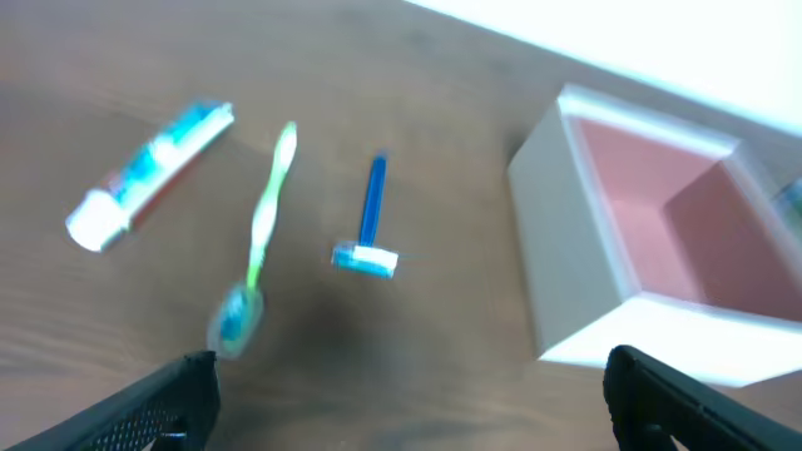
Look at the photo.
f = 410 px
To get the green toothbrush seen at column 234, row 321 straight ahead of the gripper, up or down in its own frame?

Down.

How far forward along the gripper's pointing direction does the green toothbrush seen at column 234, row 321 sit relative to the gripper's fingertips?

4.6 in.

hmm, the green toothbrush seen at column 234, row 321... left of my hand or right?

Left.

